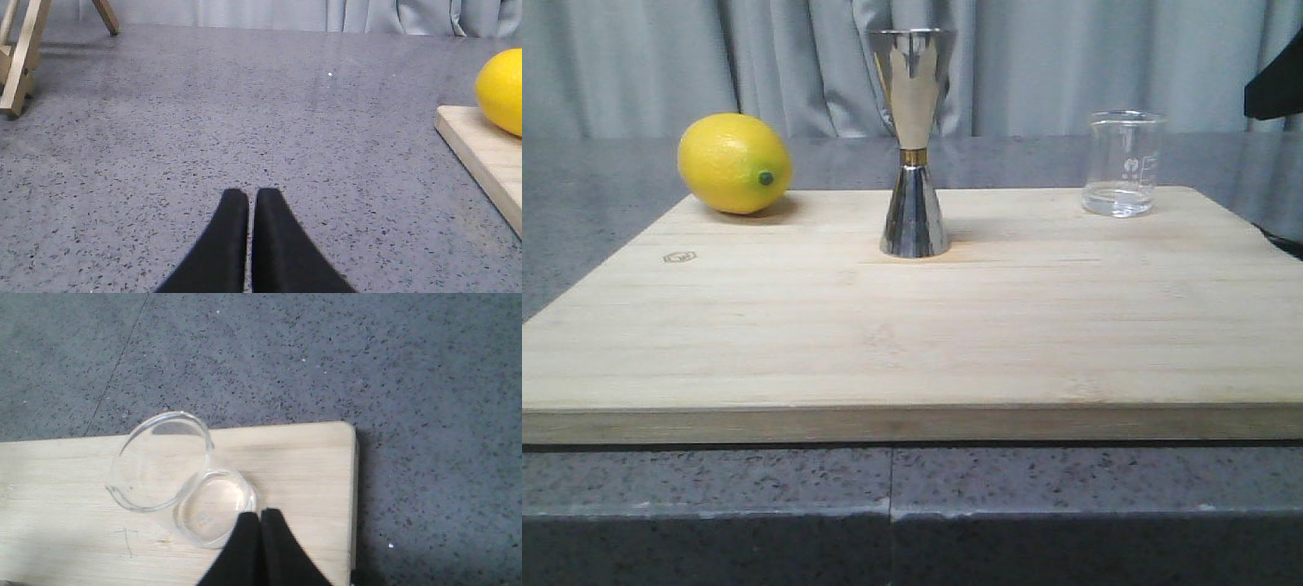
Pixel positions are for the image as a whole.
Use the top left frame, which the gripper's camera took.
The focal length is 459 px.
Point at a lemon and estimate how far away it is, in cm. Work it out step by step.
Location: (515, 93)
Edges: (512, 49), (512, 133)
Apparent size = 133 - 49 = 84 px
True size ~ 6.1 cm
Distance from the camera = focal length * true size / apparent size = 459 * 6.1 / 84 = 33.3 cm
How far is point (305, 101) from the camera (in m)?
0.440
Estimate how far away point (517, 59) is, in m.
0.324
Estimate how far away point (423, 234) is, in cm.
26.1
